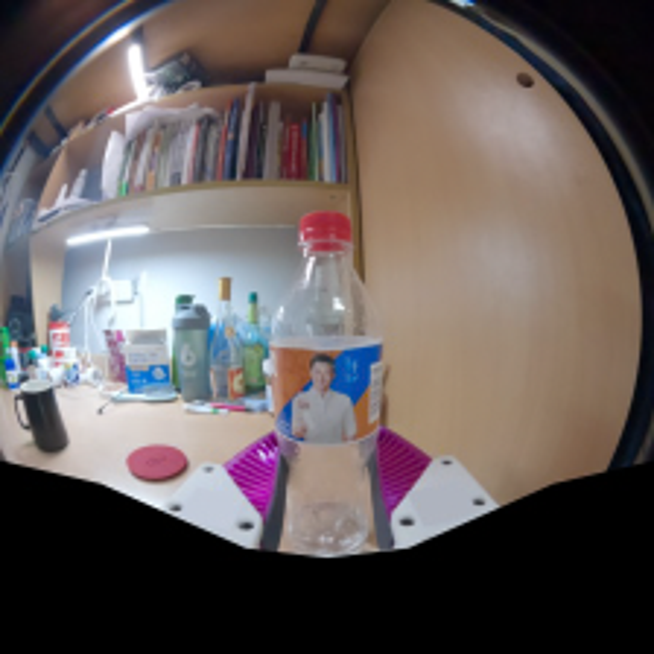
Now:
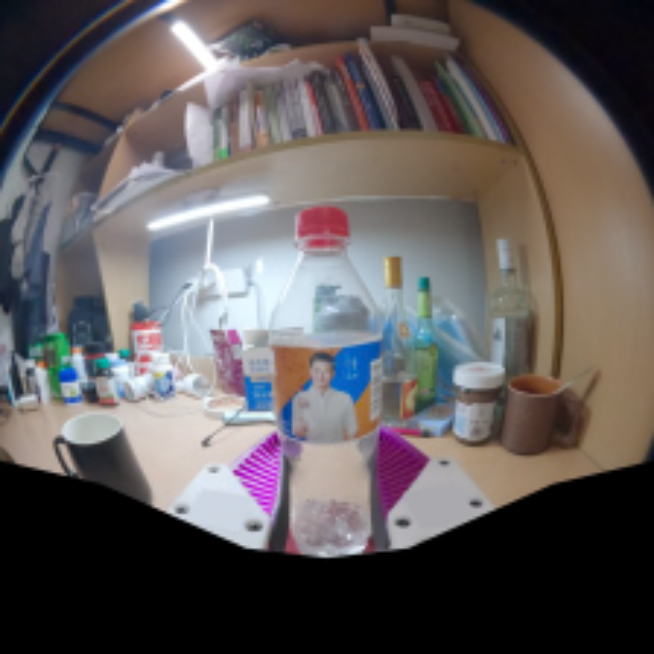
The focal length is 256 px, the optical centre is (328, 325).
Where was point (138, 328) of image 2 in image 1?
[54, 327]
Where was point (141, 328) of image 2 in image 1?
[56, 327]
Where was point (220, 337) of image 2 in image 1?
[111, 336]
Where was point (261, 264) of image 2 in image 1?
[145, 276]
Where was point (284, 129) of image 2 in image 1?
[167, 172]
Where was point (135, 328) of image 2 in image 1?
[52, 327]
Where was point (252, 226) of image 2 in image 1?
[141, 242]
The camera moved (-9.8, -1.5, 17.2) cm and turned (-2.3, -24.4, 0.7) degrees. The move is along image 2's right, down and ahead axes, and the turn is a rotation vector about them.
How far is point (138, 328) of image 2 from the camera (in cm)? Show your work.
Same point in image 1: (54, 327)
Lens distortion: too large to triangulate
Depth ≈ 58.8 cm
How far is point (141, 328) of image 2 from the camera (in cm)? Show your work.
Same point in image 1: (56, 327)
Lens distortion: too large to triangulate
Depth ≈ 59.2 cm
